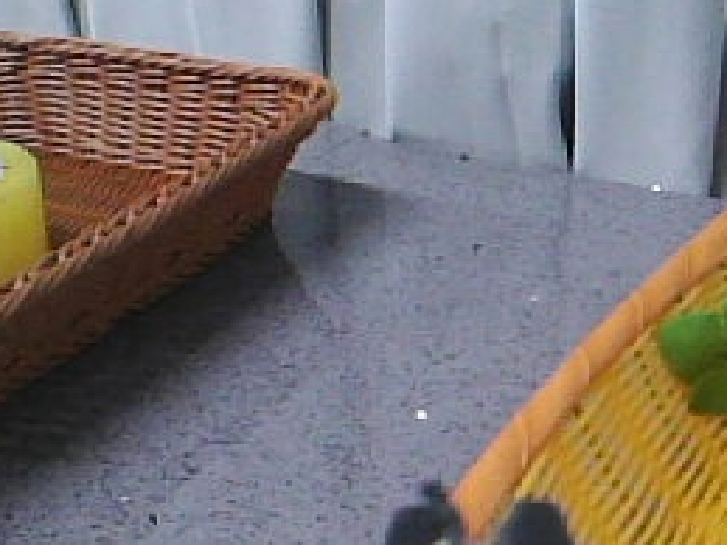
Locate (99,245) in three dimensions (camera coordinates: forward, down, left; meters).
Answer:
(0.528, -0.010, 0.099)

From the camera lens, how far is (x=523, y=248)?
663 millimetres

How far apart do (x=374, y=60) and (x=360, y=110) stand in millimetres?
34

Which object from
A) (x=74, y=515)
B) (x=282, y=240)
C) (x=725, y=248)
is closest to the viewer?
(x=74, y=515)

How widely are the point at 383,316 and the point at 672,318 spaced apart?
0.549ft

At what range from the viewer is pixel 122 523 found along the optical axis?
47.5cm

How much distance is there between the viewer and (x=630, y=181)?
735 millimetres

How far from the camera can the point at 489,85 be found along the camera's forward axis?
2.448ft

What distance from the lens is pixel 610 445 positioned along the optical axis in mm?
427

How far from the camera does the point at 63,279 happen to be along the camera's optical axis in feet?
1.676

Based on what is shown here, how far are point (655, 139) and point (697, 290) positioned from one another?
0.243 meters

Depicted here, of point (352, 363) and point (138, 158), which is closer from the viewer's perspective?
point (352, 363)

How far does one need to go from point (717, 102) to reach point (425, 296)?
207mm

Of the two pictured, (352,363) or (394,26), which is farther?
(394,26)

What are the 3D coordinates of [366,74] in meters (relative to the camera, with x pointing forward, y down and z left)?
(0.807, -0.117, -0.002)

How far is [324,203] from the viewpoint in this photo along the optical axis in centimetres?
71.6

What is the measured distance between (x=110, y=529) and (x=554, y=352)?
0.651 feet

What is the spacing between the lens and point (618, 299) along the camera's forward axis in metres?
0.613

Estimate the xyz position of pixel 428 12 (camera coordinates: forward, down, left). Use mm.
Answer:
(741, -141, -35)

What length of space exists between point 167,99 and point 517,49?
0.187 m

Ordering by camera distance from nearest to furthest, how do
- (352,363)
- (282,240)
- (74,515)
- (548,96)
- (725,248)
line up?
(74,515), (725,248), (352,363), (282,240), (548,96)

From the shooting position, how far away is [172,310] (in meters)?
0.611
